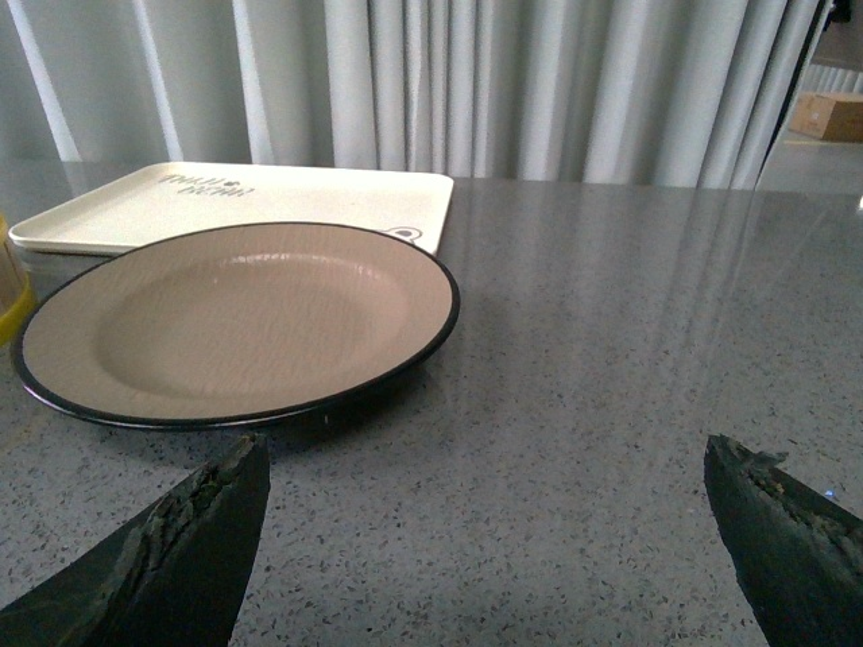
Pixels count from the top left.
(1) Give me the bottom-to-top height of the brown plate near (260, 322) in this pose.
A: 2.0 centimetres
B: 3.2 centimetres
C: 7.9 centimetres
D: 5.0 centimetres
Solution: D
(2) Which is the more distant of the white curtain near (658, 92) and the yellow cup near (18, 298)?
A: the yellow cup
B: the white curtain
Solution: B
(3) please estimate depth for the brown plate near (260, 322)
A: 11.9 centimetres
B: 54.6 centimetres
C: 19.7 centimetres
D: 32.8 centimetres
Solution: D
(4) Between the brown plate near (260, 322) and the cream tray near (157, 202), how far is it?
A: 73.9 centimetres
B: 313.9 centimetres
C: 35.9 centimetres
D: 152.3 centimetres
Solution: C
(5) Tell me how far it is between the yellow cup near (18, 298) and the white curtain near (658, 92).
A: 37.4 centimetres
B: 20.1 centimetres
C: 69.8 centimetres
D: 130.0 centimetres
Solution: C
